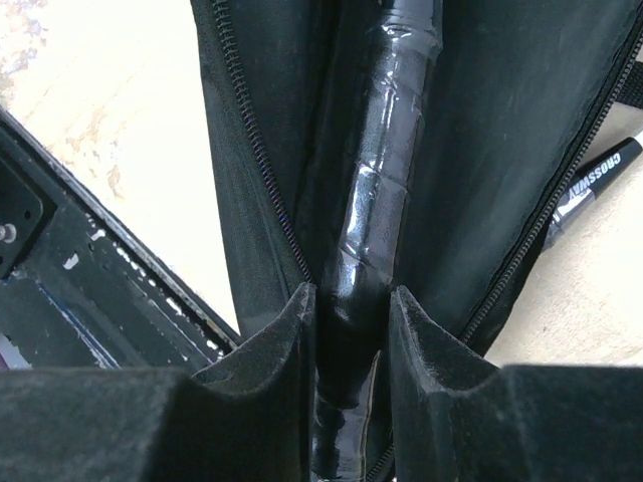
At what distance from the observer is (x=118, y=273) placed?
0.971ft

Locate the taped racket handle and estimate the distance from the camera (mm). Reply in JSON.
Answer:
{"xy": [382, 201], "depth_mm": 132}

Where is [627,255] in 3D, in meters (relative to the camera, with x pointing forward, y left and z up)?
(0.191, -0.143, -0.007)

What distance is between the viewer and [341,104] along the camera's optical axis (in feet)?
0.473

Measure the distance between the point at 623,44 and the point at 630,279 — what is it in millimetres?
104

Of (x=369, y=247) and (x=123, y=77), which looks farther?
(x=123, y=77)

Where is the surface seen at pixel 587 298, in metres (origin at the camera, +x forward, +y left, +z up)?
(0.197, -0.127, -0.028)

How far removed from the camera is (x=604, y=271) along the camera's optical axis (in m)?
0.195

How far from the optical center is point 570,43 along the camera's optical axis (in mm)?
152

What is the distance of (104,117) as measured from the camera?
306 mm

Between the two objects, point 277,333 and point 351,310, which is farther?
point 351,310

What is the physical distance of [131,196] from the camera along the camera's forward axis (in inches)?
11.71

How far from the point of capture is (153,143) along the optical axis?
29.1 cm

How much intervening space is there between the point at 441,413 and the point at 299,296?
0.268ft

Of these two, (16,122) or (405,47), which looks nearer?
(405,47)

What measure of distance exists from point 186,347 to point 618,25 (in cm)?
27.1

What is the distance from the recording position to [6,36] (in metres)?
0.340

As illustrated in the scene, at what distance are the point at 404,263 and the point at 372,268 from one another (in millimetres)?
29
